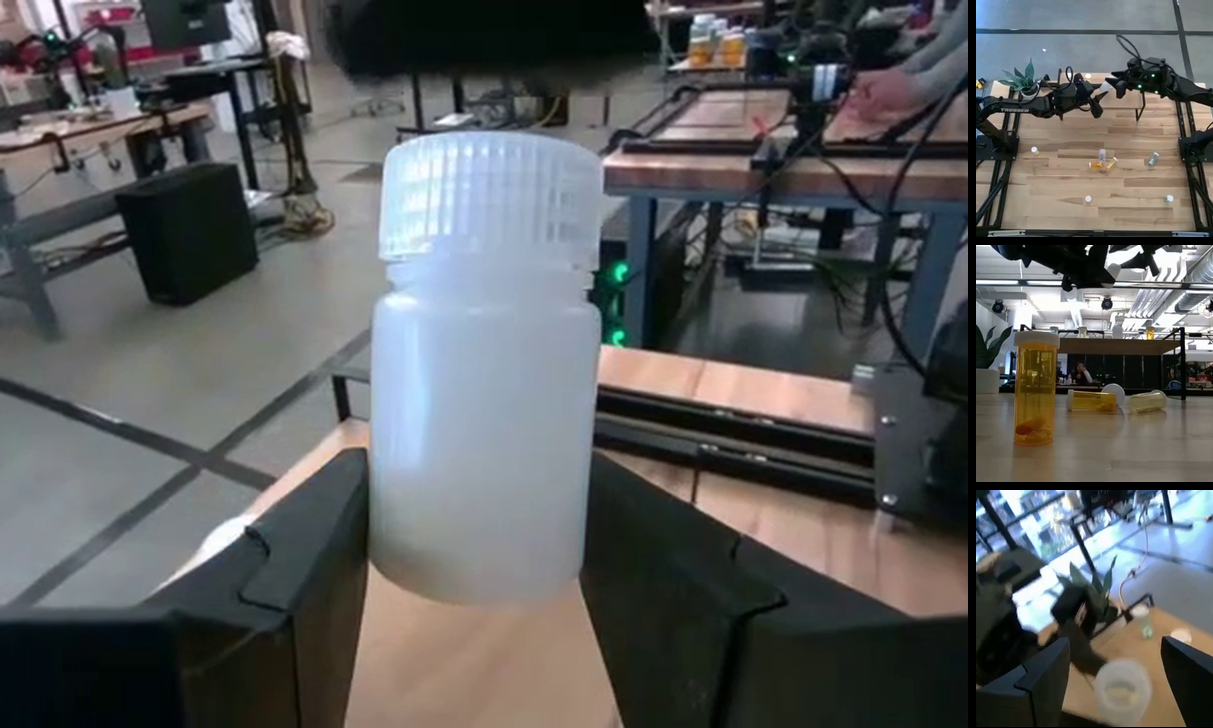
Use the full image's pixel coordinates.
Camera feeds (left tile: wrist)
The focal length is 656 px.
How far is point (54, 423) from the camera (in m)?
2.37
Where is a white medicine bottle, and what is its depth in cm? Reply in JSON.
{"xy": [484, 374], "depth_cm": 8.8}
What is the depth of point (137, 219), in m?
3.06
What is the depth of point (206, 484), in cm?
198.5
